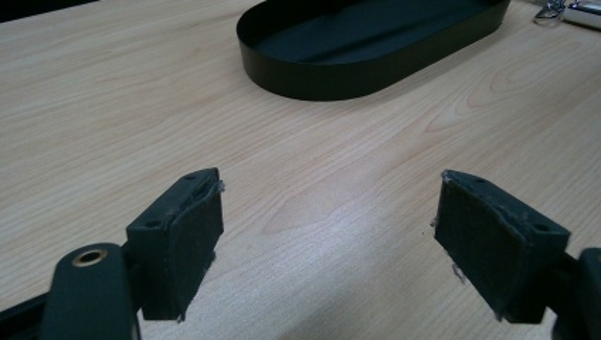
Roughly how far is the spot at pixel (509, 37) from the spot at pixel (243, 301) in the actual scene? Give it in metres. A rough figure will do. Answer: roughly 0.33 m
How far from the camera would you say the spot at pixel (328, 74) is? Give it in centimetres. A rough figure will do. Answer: The depth is 22 cm.
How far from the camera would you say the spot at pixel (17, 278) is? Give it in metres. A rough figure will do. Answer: Its depth is about 0.15 m.
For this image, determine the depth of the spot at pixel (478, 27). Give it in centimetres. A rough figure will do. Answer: It's 28 cm away.
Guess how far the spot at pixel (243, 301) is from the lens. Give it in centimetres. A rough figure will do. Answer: 14 cm.
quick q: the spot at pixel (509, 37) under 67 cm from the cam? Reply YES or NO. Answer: YES.
